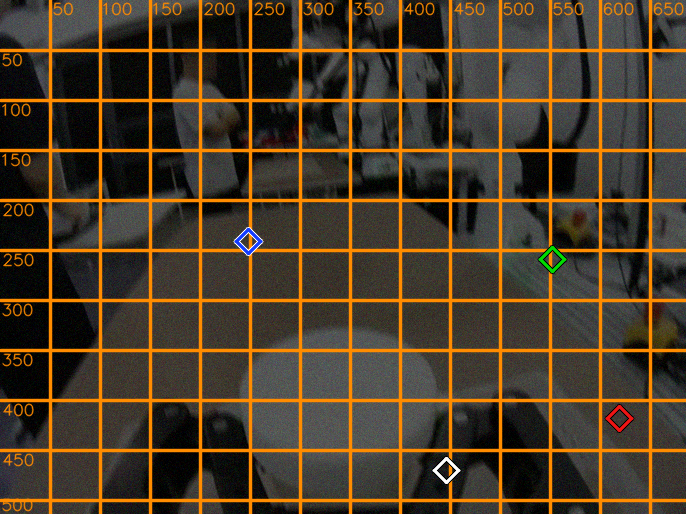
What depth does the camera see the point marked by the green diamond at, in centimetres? It's about 88.4 centimeters away.
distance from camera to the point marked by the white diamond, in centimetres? Around 8.3 centimeters.
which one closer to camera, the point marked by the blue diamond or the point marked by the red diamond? Going with the point marked by the red diamond.
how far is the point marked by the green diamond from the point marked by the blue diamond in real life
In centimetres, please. I'd say 73.3 centimeters.
